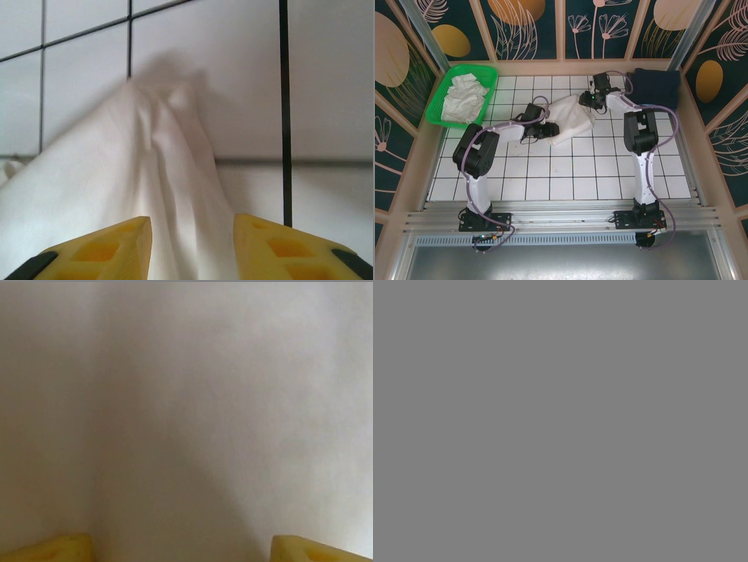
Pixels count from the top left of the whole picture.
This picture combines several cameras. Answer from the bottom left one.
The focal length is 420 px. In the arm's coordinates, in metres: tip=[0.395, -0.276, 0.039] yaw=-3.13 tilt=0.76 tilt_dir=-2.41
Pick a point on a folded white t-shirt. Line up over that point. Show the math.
Folded white t-shirt: pixel (188, 336)
Where the gripper would land: (132, 531)
Error right in the picture: about 0.020 m
Error up in the picture: about 0.054 m
Picture right, in the arm's axes = (cos(yaw), sin(yaw)) = (cos(-3.13), sin(-3.13)) = (-1.000, -0.012)
Picture up, in the arm's axes = (-sin(yaw), cos(yaw)) = (0.012, -1.000)
Move = error right * picture right + error up * picture up = 0.020 * (-1.000, -0.012) + 0.054 * (0.012, -1.000) = (-0.019, -0.054) m
Goal = tip + move = (0.395, -0.276) + (-0.019, -0.054) = (0.376, -0.330) m
Distance to move = sqrt((-0.019)^2 + (-0.054)^2) = 0.057 m
Lined up before the move (within 0.02 m)? 0.057 >= 0.02, so no
